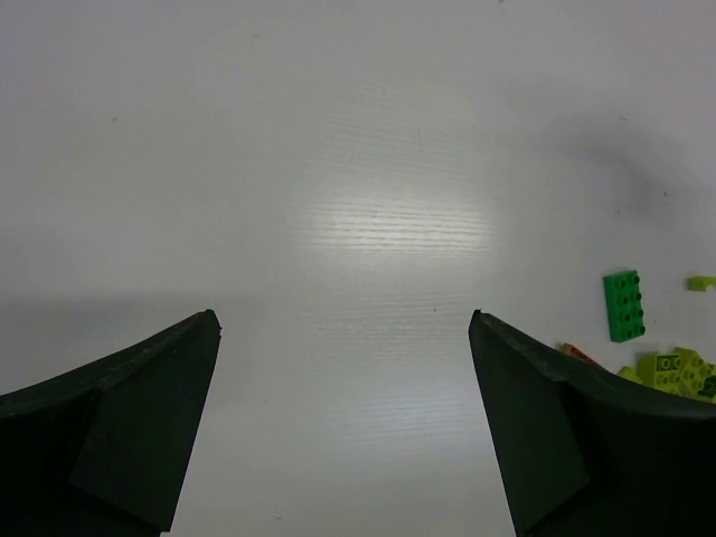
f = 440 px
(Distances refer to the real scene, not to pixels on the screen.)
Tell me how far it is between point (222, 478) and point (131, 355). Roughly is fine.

0.24 metres

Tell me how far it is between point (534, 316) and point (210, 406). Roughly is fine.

0.27 metres

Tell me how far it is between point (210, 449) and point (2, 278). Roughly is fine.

0.17 metres

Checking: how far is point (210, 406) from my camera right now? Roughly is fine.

0.30 metres

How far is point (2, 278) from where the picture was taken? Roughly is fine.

0.26 metres

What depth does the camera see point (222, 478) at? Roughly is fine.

0.31 metres

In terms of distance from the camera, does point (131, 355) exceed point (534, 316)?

no

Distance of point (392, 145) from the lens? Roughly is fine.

0.33 metres

